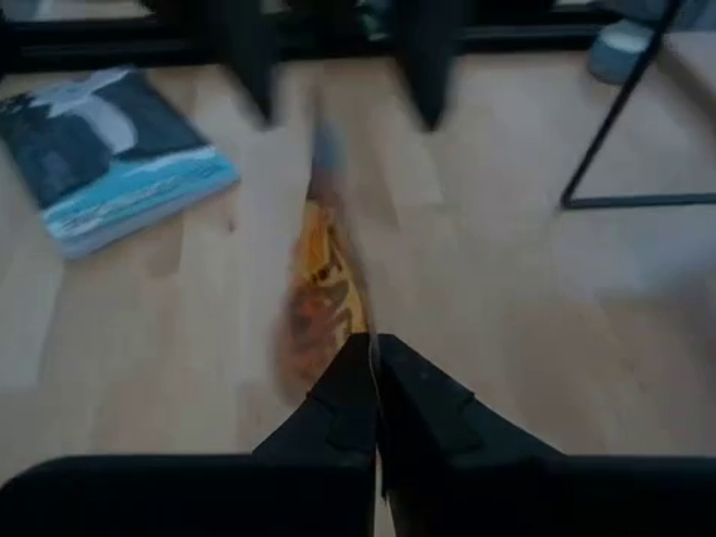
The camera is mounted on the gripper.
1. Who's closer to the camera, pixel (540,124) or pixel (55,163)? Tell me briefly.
Pixel (55,163) is nearer.
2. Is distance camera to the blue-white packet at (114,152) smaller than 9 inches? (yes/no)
no
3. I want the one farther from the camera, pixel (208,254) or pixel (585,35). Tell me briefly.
I think pixel (585,35).
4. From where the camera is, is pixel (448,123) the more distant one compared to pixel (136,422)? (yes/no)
yes
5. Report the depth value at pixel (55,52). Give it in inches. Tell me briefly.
It's about 19.2 inches away.
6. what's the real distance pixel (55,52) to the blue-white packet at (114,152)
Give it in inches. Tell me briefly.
The distance is about 7.2 inches.
